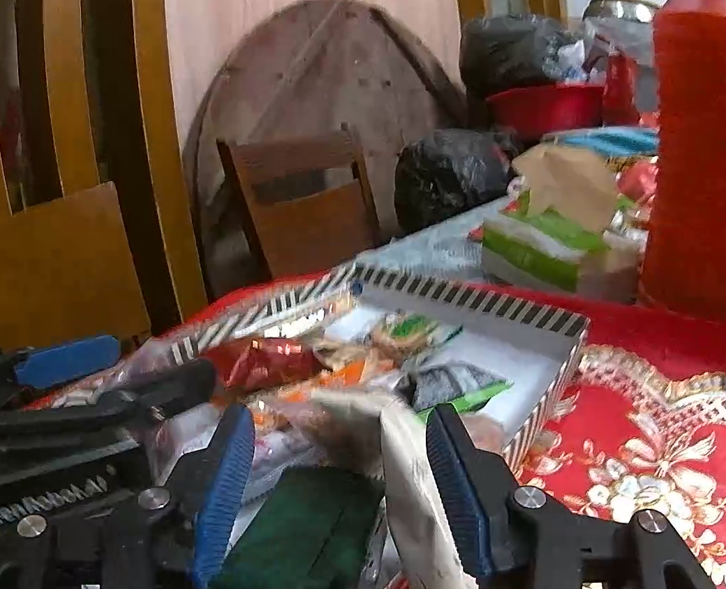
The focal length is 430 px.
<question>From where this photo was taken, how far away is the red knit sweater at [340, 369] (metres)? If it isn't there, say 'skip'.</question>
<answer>skip</answer>
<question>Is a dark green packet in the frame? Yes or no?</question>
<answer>Yes</answer>
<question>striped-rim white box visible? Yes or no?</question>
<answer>Yes</answer>
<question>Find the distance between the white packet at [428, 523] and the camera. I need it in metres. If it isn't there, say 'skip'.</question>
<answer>0.117 m</answer>
